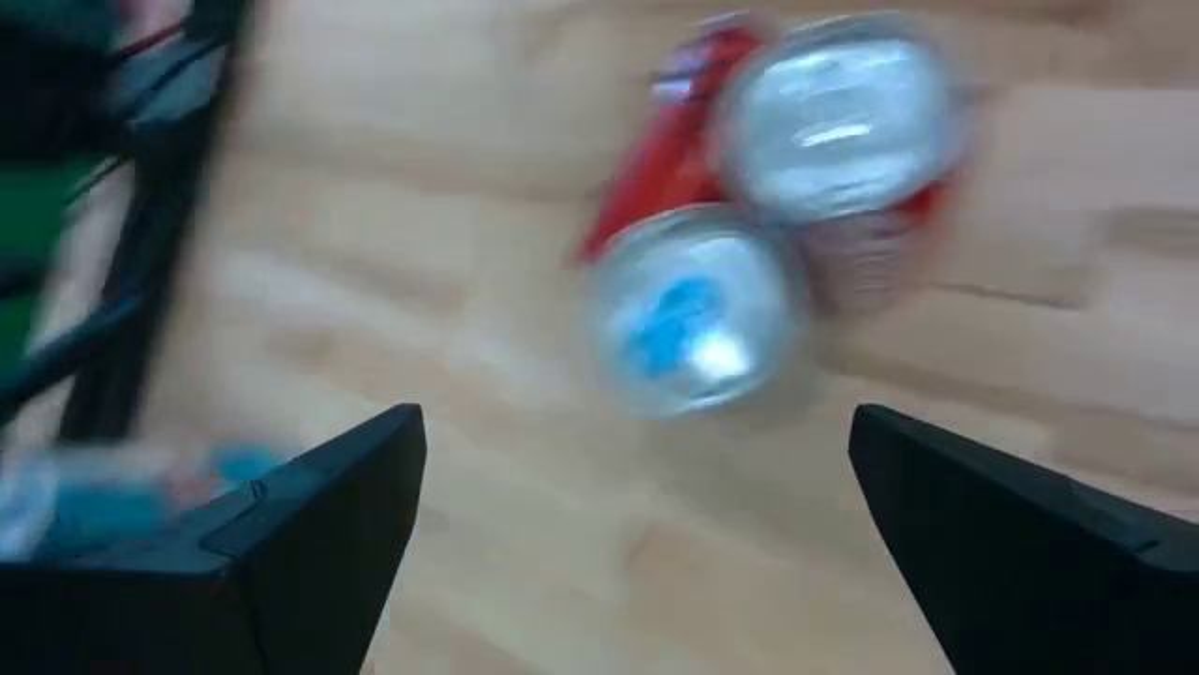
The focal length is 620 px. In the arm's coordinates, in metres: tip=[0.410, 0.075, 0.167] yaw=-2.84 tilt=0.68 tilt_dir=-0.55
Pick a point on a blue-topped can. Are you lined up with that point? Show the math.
Blue-topped can: at (695, 338)
Spot straight below the gripper: (818, 427)
Error right in the picture ≈ -0.007 m
Error up in the picture ≈ 0.024 m
Picture right, in the arm's axes = (cos(yaw), sin(yaw)) = (cos(-2.84), sin(-2.84)) = (-0.955, -0.297)
Picture up, in the arm's axes = (-sin(yaw), cos(yaw)) = (0.297, -0.955)
Move = error right * picture right + error up * picture up = -0.007 * (-0.955, -0.297) + 0.024 * (0.297, -0.955) = (0.014, -0.021) m
Goal = tip + move = (0.410, 0.075) + (0.014, -0.021) = (0.424, 0.054) m
Length of the move = sqrt(0.014^2 + (-0.021)^2) = 0.025 m
Lined up (within 0.02 m)? 0.025 >= 0.02, so no
